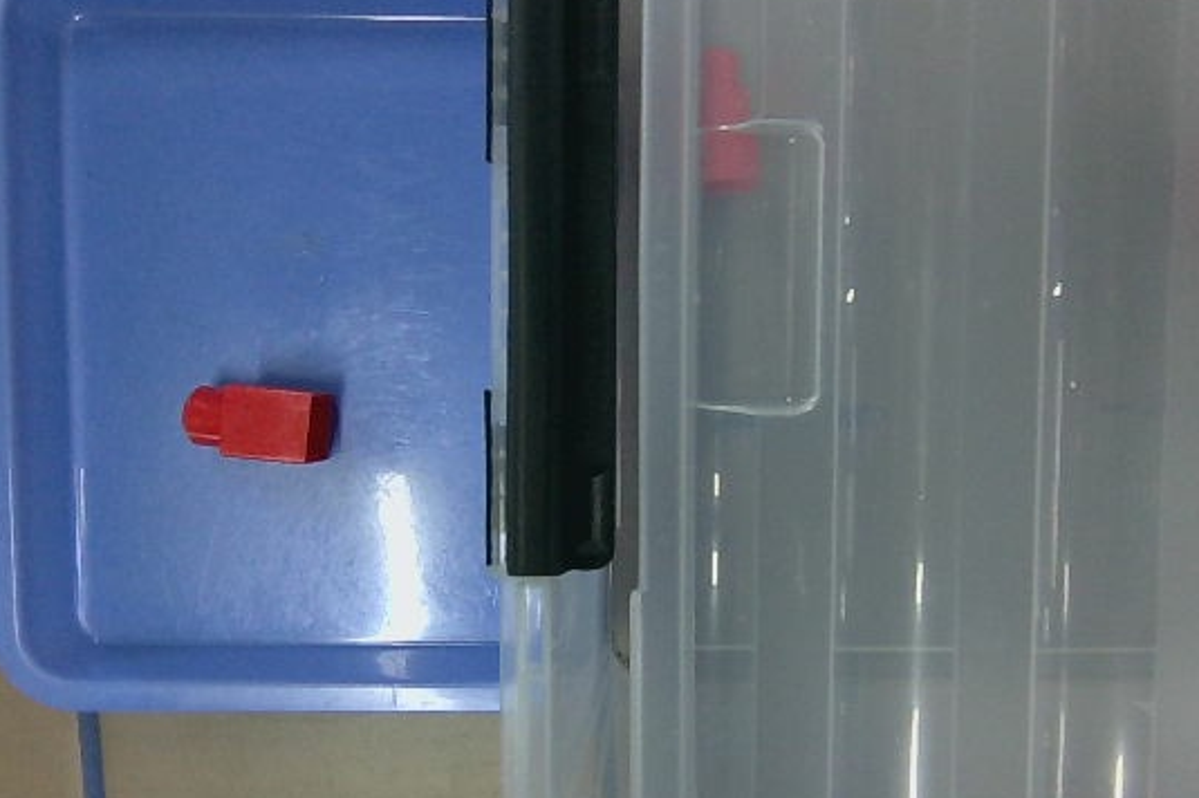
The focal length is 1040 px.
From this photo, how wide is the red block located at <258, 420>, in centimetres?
It measures about 3.3 centimetres.
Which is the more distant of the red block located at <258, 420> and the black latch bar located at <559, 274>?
It would be the red block.
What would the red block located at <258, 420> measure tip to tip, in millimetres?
Probably 64 millimetres.
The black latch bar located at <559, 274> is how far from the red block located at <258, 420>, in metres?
The distance is about 0.209 metres.
